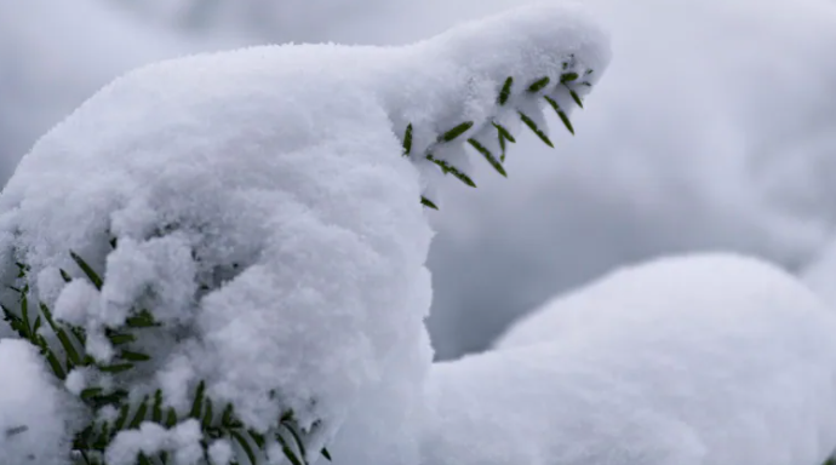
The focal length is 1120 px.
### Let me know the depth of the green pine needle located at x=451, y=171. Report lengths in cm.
About 33.4 centimetres

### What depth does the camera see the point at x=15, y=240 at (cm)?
About 32.7 centimetres

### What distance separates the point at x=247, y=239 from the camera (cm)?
About 30.5 centimetres

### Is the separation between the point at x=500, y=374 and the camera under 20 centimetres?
No

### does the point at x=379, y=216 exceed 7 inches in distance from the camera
Yes

